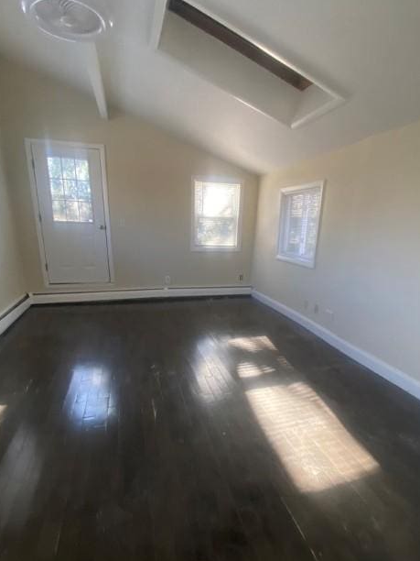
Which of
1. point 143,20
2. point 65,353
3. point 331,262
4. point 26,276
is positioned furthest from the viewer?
point 26,276

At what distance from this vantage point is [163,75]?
301cm

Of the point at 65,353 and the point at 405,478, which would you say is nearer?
the point at 405,478

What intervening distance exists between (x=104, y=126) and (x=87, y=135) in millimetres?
270

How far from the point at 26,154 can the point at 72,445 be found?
3.94 m

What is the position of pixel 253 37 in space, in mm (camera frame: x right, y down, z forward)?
(300, -1631, 2124)

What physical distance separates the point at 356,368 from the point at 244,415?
1395 mm

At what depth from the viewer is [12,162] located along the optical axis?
406 centimetres

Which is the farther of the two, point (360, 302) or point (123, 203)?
point (123, 203)

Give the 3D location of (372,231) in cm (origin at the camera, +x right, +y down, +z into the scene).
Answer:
(155, -45, 279)

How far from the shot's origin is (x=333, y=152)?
130 inches

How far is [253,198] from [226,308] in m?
1.98

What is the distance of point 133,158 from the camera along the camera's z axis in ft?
14.6

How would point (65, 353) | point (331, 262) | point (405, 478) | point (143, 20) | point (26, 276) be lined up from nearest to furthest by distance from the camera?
point (405, 478) → point (143, 20) → point (65, 353) → point (331, 262) → point (26, 276)

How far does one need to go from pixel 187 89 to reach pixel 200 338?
2.58 metres

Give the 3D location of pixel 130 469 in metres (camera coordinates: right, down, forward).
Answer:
(-0.44, 1.05, 1.52)

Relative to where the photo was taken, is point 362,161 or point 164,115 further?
point 164,115

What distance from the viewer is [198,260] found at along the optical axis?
5.03 metres

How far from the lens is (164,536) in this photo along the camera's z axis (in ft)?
3.86

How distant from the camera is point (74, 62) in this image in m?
3.35

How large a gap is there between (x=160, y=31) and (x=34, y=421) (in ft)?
9.76

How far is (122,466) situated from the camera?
5.06ft

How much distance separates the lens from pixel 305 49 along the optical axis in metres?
2.11
